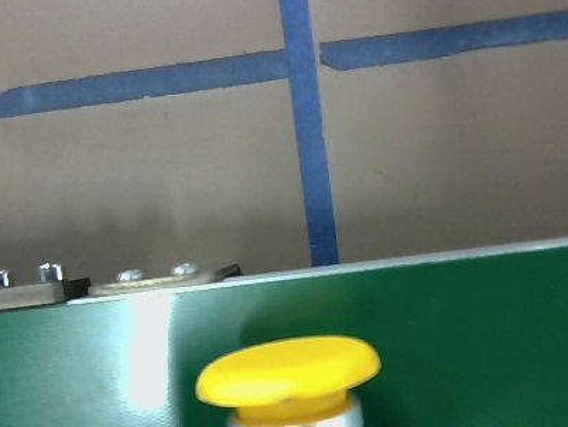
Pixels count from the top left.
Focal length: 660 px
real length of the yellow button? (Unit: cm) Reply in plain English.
It's 4.1 cm long.
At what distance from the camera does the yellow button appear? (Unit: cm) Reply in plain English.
That's 13.7 cm.
